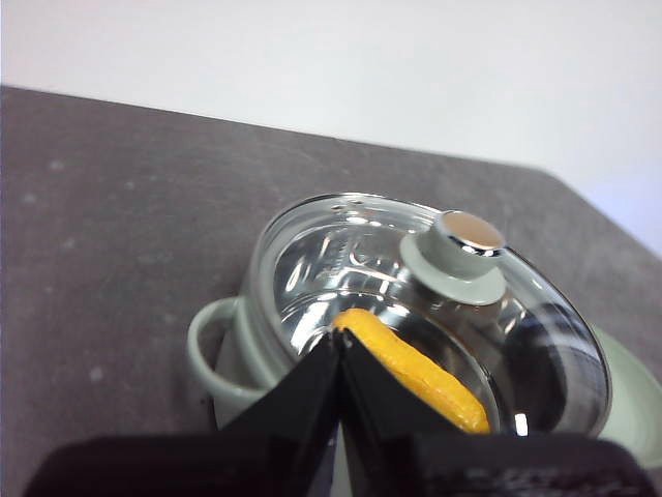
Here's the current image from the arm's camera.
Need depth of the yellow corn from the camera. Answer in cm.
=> 30.3 cm
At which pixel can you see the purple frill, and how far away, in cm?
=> Not in frame
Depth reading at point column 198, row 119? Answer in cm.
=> 73.2 cm
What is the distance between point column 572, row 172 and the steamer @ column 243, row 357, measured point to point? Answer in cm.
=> 104.8 cm
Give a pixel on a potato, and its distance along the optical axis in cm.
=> Not visible
